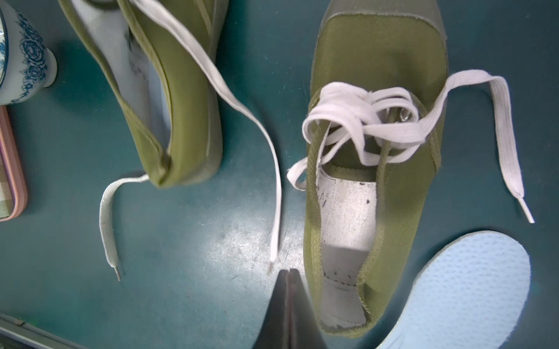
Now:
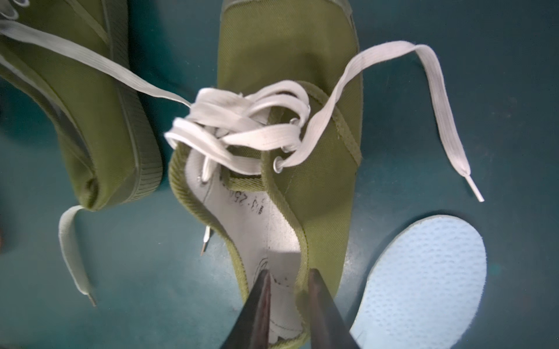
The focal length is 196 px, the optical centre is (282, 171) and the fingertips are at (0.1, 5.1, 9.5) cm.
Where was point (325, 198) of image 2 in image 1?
[405, 198]
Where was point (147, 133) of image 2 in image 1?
[216, 126]
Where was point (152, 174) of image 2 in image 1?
[212, 164]
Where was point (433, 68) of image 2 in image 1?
[502, 99]
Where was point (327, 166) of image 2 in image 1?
[412, 169]
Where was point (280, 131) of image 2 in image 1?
[415, 128]
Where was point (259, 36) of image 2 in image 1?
[362, 43]
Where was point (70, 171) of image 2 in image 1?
[138, 146]
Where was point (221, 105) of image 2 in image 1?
[358, 98]
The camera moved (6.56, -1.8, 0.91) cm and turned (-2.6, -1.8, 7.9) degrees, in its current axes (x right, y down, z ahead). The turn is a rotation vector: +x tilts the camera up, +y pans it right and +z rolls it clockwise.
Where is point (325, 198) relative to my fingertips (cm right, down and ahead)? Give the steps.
In image 1: (405, 198)
Lens distortion: small
Corrected for the turn = (405, 198) rotated by (2.6, 1.8, -7.9) degrees = (415, 172)
Parallax in x = 415 - 325 = 90 px
Pixels from centre = 415 - 282 = 133 px
Depth = (focal length * move right - pixels from centre * move ahead) / parallax = (196 * 6.56 - 133 * 0.91) / 90 = (1285.76 - 121.03) / 90 = 1164.73 / 90 = 12.9 cm
Right of the camera ~ 2.9 cm
Down from the camera ~ 1.6 cm
Offset = (right, down, depth) - fingertips = (2.9, 1.6, 12.9) - (0.1, 5.1, 9.5) = (2.8, -3.5, 3.4) cm
Would the fingertips close on that exact spot? no
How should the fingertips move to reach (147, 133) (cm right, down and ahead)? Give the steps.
In image 1: (216, 126)
Lens distortion: small
Corrected for the turn = (216, 126) rotated by (2.6, 1.8, -7.9) degrees = (216, 126)
Parallax in x = 216 - 147 = 69 px
Pixels from centre = 216 - 282 = -66 px
Depth = (focal length * move right - pixels from centre * move ahead) / parallax = (196 * 6.56 - (-66) * 0.91) / 69 = (1285.76 - (-60.06)) / 69 = 1345.82 / 69 = 19.5 cm
Right of the camera ~ -13.5 cm
Down from the camera ~ -3.6 cm
Offset = (right, down, depth) - fingertips = (-13.5, -3.6, 19.5) - (0.1, 5.1, 9.5) = (-13.6, -8.7, 10.0) cm
Would the fingertips close on that exact spot? no
